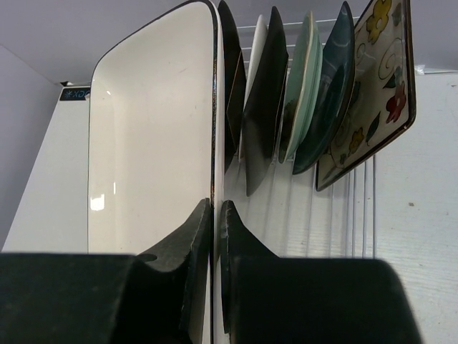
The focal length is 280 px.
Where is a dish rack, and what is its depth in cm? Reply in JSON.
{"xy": [299, 221], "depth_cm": 42.4}
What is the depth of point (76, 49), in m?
0.556
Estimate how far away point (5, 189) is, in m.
0.582
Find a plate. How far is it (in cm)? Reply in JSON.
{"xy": [338, 69], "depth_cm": 30.4}
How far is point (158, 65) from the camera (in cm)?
20.6
